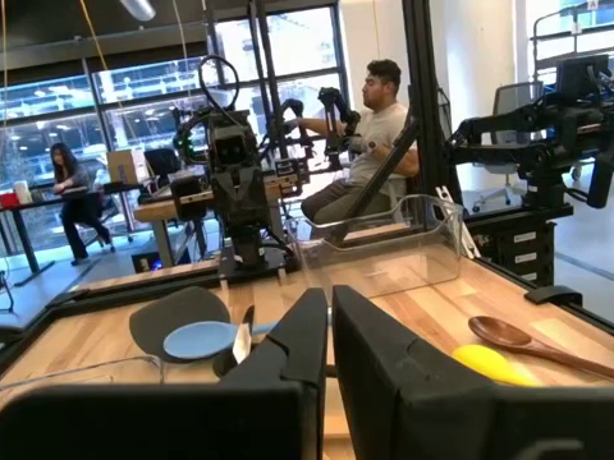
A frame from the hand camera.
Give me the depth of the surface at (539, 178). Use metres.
0.83
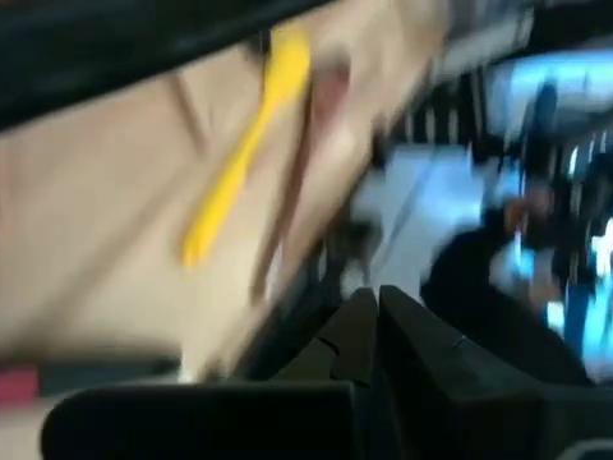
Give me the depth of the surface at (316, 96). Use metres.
0.35
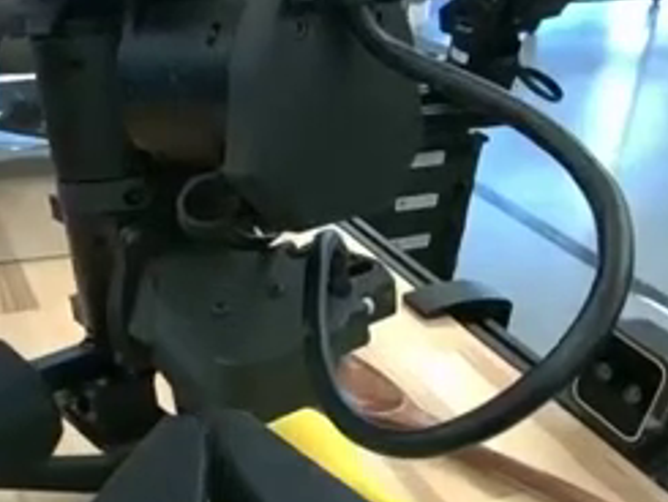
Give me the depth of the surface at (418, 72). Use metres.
0.23
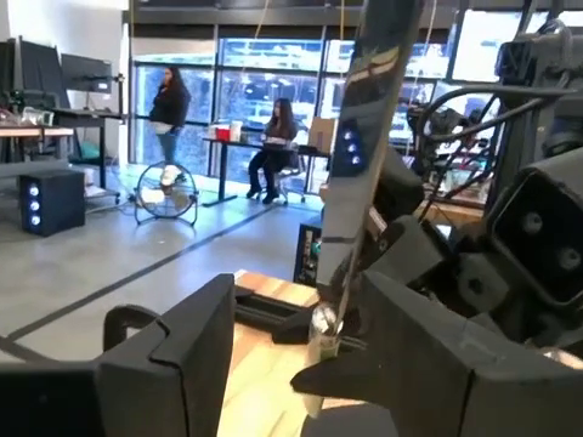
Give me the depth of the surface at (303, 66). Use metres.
4.64
